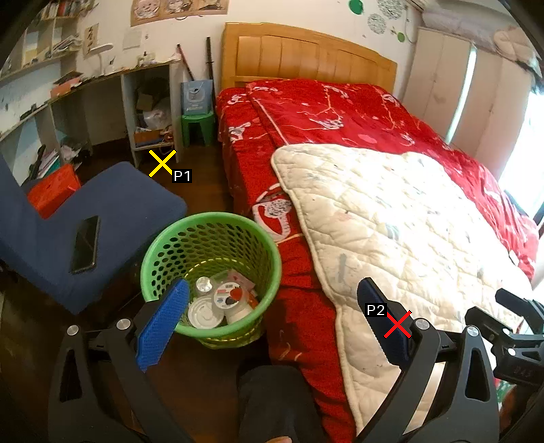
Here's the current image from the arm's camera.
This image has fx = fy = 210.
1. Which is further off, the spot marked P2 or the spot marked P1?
the spot marked P1
